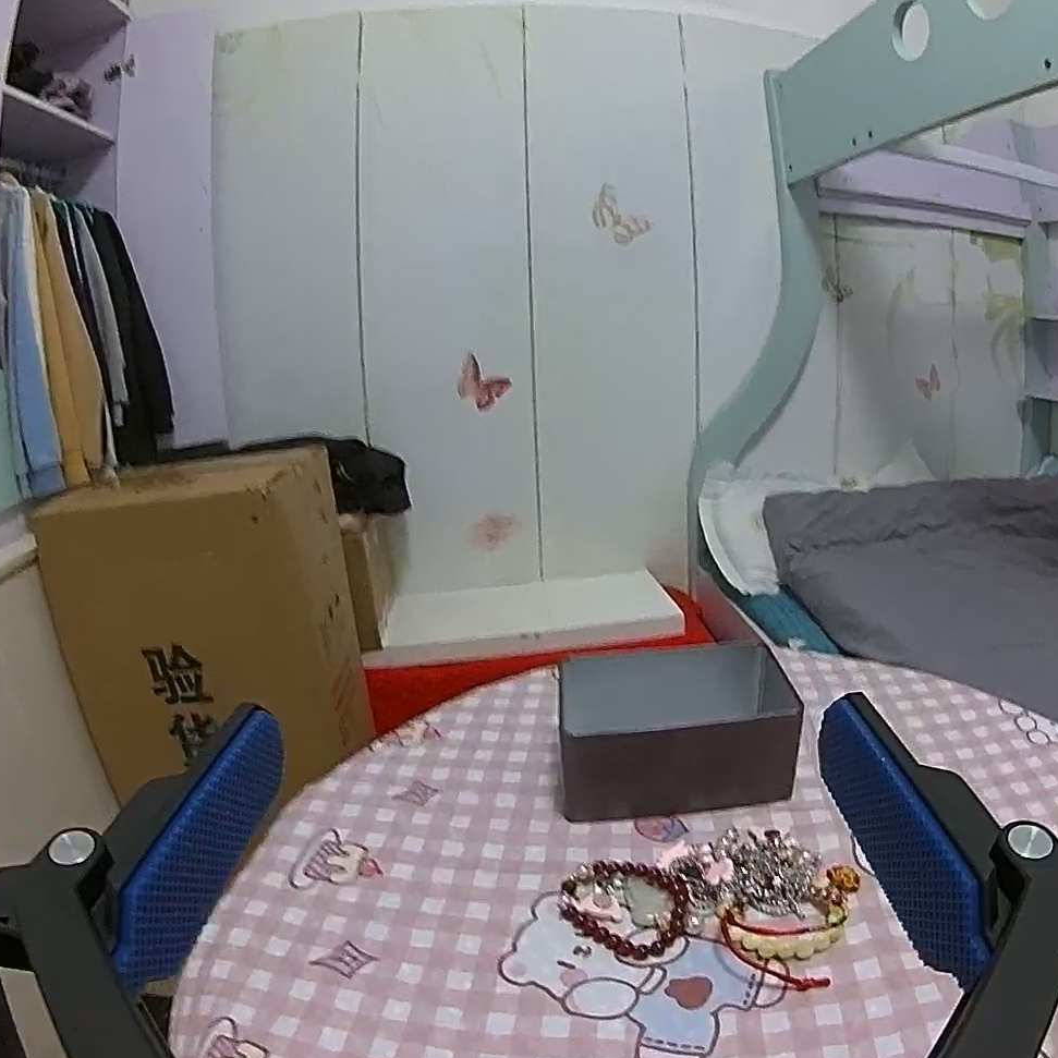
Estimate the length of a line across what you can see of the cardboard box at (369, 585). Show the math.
Real size ≈ 26.9 cm
Opposite edges: (363, 516), (376, 649)
Size in the image = √((376 − 363)² + (649 − 516)²) = 134 px
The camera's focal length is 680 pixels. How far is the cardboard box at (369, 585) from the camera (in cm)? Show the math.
Distance from the camera = focal length × real size / size in the image = 680 × 26.9 / 134 = 136.5 cm
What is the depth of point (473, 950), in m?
0.276
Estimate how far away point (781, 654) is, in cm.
55.6
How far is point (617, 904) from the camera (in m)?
0.300
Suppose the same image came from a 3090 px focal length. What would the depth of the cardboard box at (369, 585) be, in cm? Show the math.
Distance from the camera = focal length × real size / size in the image = 3090 × 26.9 / 134 = 620.3 cm
